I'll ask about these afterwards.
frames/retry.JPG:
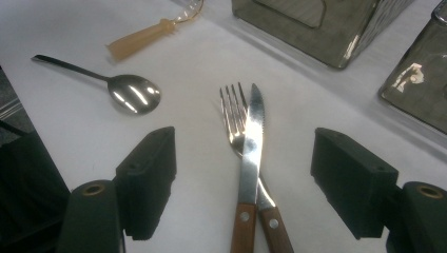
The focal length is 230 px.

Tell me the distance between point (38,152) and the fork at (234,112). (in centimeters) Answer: approx 23.1cm
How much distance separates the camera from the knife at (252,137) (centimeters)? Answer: Depth: 18.3cm.
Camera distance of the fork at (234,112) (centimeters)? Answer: That's 20.5cm.
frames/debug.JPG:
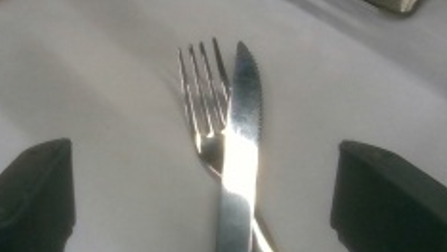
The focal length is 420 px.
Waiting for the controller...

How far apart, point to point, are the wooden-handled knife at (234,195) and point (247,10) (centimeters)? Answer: About 11.2cm.
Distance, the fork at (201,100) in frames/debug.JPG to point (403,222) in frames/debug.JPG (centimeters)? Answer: That's roughly 12.8cm.
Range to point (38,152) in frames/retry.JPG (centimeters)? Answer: Roughly 25.9cm from the viewpoint.
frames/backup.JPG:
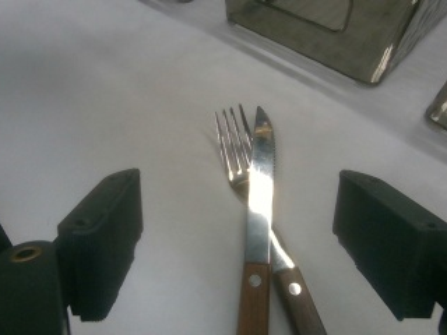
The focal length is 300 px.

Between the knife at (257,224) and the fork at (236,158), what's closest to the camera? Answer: The knife is the nearer one.
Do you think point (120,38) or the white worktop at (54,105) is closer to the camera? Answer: The nearer one is the white worktop at (54,105).
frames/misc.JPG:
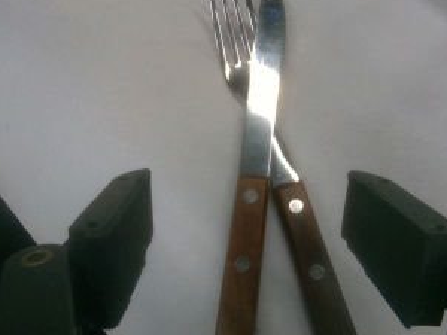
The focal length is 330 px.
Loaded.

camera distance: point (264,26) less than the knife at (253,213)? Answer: no
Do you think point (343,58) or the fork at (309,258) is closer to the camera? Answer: The fork at (309,258), it seems.
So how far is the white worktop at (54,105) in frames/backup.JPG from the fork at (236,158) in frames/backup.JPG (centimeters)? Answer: The distance is about 15.6cm.
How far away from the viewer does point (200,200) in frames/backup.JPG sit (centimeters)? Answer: 18.5cm or so.
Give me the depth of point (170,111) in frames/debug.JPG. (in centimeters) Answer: The camera is 19.4cm from point (170,111) in frames/debug.JPG.
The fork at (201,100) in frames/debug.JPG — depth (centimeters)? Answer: Around 19.8cm.
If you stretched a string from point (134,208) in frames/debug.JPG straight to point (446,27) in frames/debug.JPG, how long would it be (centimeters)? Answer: I'd say 18.0cm.
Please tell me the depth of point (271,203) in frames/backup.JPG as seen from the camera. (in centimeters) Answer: 17.3cm or so.
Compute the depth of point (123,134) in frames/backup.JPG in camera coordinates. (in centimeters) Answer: Looks like 21.7cm.
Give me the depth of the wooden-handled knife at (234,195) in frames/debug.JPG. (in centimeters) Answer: Depth: 16.5cm.
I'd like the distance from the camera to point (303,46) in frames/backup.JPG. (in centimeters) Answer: Estimated at 24.1cm.
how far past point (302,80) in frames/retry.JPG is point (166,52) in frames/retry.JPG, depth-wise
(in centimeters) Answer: 3.6cm farther.
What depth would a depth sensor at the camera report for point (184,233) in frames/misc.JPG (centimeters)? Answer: About 14.4cm from the camera.
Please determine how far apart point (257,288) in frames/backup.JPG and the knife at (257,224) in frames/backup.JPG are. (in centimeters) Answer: My estimate is 3.5cm.
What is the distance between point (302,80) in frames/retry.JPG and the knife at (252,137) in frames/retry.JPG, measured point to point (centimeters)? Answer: It's about 8.3cm.
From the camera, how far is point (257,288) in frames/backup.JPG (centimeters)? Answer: It's about 14.5cm away.
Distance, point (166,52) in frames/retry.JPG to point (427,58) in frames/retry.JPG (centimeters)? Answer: Close to 22.9cm.
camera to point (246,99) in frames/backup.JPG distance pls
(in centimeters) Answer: Its depth is about 22.8cm.
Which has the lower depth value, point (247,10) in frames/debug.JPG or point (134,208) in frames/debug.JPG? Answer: point (134,208) in frames/debug.JPG
